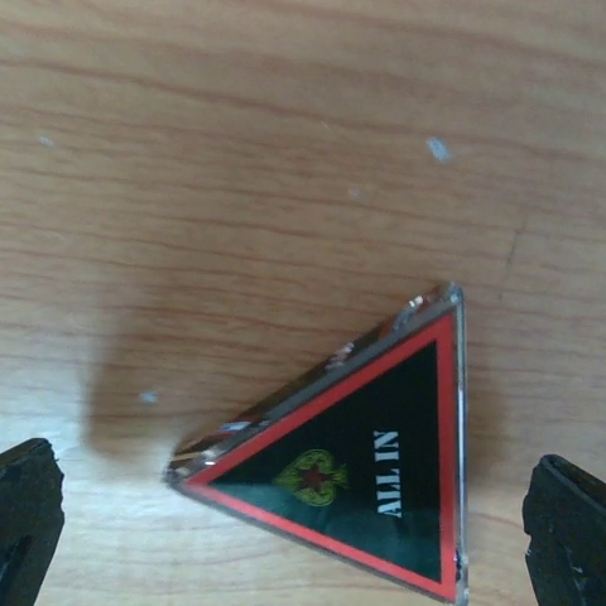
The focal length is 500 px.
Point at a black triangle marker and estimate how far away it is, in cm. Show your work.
Position in the image: (346, 463)
Opposite edges: (184, 446), (463, 444)
Size in the image = sqrt((463 - 184)^2 + (446 - 444)^2) = 279 px
True size ≈ 5.7 cm
Distance = focal length * true size / size in the image = 500 * 5.7 / 279 = 10.2 cm
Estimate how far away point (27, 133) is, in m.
0.092
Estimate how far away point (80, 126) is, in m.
0.092
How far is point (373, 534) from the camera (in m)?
0.098
